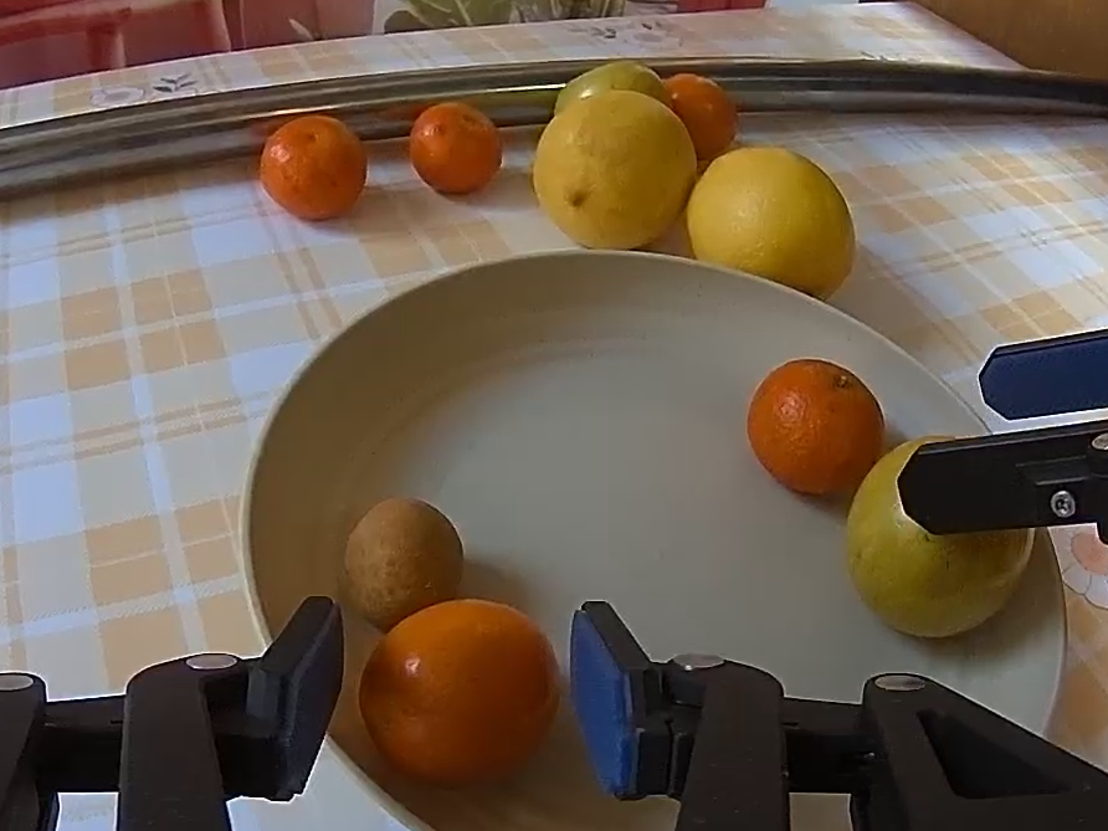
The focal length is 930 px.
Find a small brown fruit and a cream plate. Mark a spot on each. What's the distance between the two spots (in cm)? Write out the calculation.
Small brown fruit: pixel (404, 562), depth ≈ 18.8 cm
Cream plate: pixel (594, 406), depth ≈ 25.5 cm
Difference in the image plane ≈ 5.8 cm
Depth difference = 25.5 − 18.8 = 6.7 cm
Total distance = √(difference in the image plane² + depth difference²) = √(5.8² + 6.7²) = 8.9 cm
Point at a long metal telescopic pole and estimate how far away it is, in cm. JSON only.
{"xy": [221, 139], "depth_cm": 34.5}
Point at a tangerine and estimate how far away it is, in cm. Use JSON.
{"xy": [817, 427], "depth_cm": 22.2}
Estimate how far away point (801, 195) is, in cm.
27.6
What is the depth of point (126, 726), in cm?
8.7
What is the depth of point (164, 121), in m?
0.338
